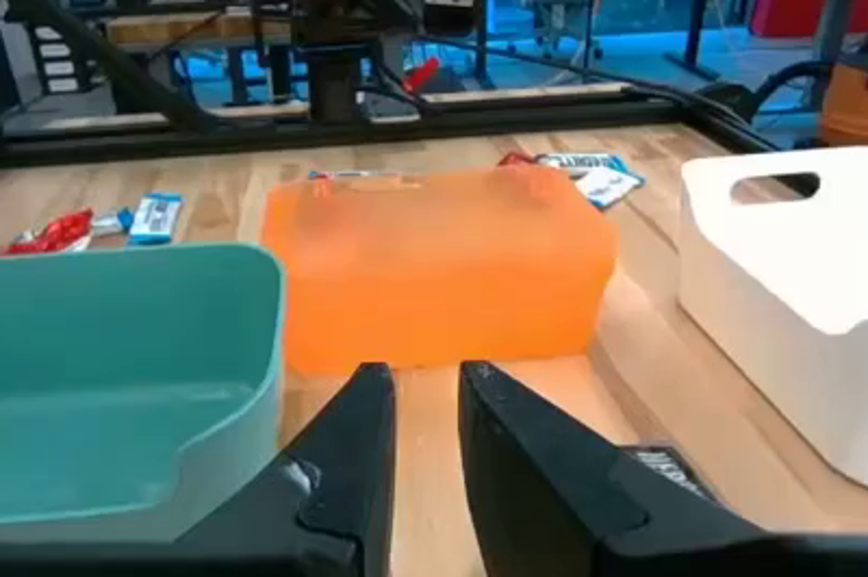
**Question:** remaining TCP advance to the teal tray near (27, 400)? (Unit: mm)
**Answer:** approximately 214 mm

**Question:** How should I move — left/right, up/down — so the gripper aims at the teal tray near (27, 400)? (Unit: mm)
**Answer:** 187 mm left, 126 mm down

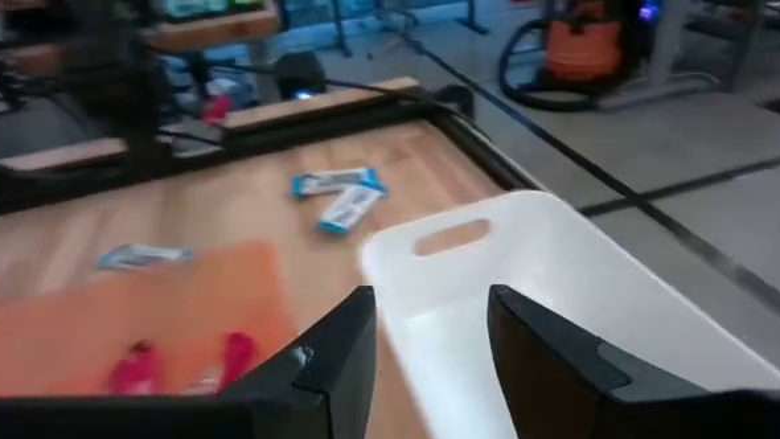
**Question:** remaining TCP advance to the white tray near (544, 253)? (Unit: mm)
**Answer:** approximately 186 mm

